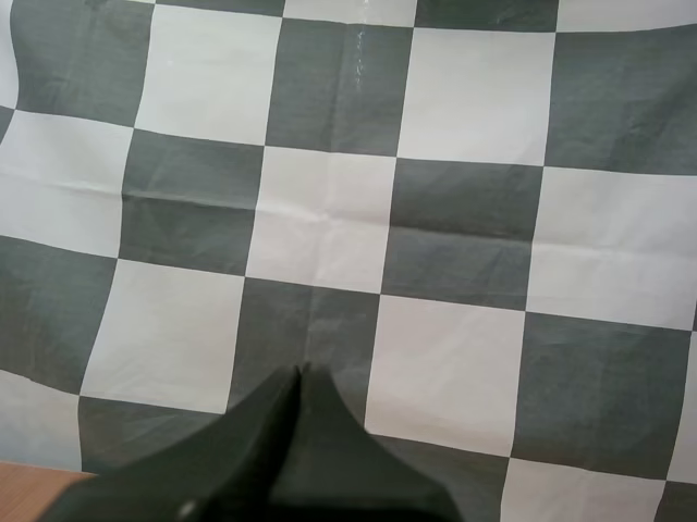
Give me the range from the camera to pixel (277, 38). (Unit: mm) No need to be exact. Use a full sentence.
Pixel (277, 38) sits 484 mm from the camera.
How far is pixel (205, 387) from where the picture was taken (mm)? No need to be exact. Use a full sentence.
Seen from the camera, pixel (205, 387) lies at a depth of 469 mm.
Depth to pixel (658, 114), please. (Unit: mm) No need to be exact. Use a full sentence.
Pixel (658, 114) has a depth from the camera of 431 mm.
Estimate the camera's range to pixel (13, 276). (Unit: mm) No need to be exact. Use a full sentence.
Pixel (13, 276) appears at a camera distance of 484 mm.
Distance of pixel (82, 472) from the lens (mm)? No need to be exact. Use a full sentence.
The camera sees pixel (82, 472) at a depth of 446 mm.
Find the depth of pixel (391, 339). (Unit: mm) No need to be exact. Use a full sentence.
Pixel (391, 339) lies at roughly 462 mm from the camera.
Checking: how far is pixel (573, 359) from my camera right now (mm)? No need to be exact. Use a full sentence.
Pixel (573, 359) has a depth from the camera of 434 mm.
